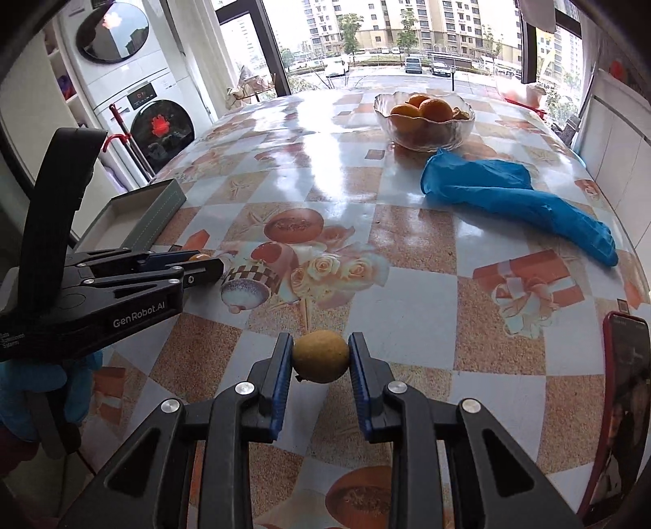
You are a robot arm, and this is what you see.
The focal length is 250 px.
From where the picture was taken, the surface at x=179, y=366 is about 15.1 cm away.
When the surface at x=227, y=224 and the surface at x=379, y=404 are compared by distance to the camera, the closer is the surface at x=379, y=404.
Out of the surface at x=300, y=458 and the surface at x=252, y=400, the one further from the camera is the surface at x=300, y=458.
Between the surface at x=190, y=121 and the surface at x=252, y=400, the distance is 174.8 cm.
